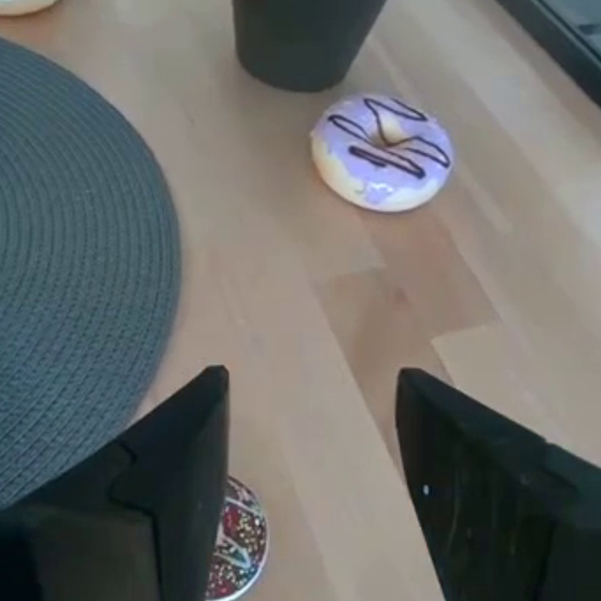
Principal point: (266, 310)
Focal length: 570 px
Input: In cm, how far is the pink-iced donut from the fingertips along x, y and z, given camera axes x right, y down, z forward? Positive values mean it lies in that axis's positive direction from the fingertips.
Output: 5.5, -10.8, 21.3
